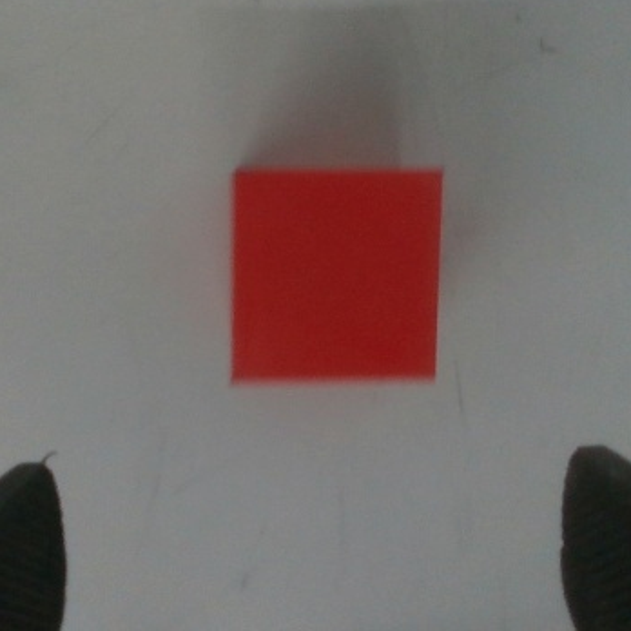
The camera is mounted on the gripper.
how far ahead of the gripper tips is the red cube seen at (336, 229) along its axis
About 8.4 cm
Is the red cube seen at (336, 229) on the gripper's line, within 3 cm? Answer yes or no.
Yes
